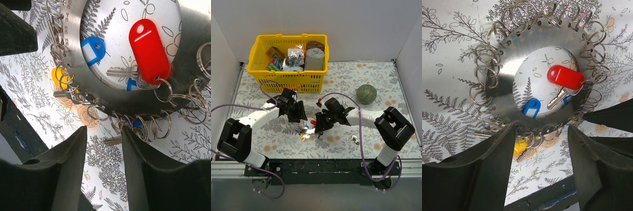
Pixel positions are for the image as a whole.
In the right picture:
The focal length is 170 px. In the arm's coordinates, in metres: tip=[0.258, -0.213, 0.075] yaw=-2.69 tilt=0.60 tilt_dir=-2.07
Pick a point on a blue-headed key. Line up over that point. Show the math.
Blue-headed key: at (532, 108)
Spot straight below the gripper: (516, 99)
Offset right in the picture ≈ 0.017 m
Offset up in the picture ≈ -0.014 m
Picture right, in the arm's axes = (cos(yaw), sin(yaw)) = (cos(-2.69), sin(-2.69)) = (-0.900, -0.436)
Picture up, in the arm's axes = (-sin(yaw), cos(yaw)) = (0.436, -0.900)
Move = offset right × picture right + offset up × picture up = 0.017 × (-0.900, -0.436) + (-0.014) × (0.436, -0.900) = (-0.021, 0.005) m
New position = tip + move = (0.258, -0.213) + (-0.021, 0.005) = (0.237, -0.208) m
Distance to move = √((-0.021)² + 0.005²) = 0.022 m
Lined up before moving (within 0.02 m)? 0.022 ≥ 0.02, so no
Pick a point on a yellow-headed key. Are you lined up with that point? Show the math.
Yellow-headed key: at (520, 147)
Spot straight below the gripper: (516, 99)
Offset right in the picture ≈ 0.000 m
Offset up in the picture ≈ -0.072 m
Picture right, in the arm's axes = (cos(yaw), sin(yaw)) = (cos(-2.69), sin(-2.69)) = (-0.900, -0.436)
Picture up, in the arm's axes = (-sin(yaw), cos(yaw)) = (0.436, -0.900)
Move = offset right × picture right + offset up × picture up = 0.000 × (-0.900, -0.436) + (-0.072) × (0.436, -0.900) = (-0.031, 0.065) m
New position = tip + move = (0.258, -0.213) + (-0.031, 0.065) = (0.227, -0.148) m
Distance to move = √((-0.031)² + 0.065²) = 0.072 m
Lined up (within 0.02 m)? 0.072 ≥ 0.02, so no
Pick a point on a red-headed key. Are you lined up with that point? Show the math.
Red-headed key: at (566, 75)
Spot straight below the gripper: (516, 99)
Offset right in the picture ≈ 0.059 m
Offset up in the picture ≈ 0.020 m
Picture right, in the arm's axes = (cos(yaw), sin(yaw)) = (cos(-2.69), sin(-2.69)) = (-0.900, -0.436)
Picture up, in the arm's axes = (-sin(yaw), cos(yaw)) = (0.436, -0.900)
Move = offset right × picture right + offset up × picture up = 0.059 × (-0.900, -0.436) + 0.020 × (0.436, -0.900) = (-0.044, -0.044) m
New position = tip + move = (0.258, -0.213) + (-0.044, -0.044) = (0.214, -0.257) m
Distance to move = √((-0.044)² + (-0.044)²) = 0.062 m
Lined up (within 0.02 m)? 0.062 ≥ 0.02, so no
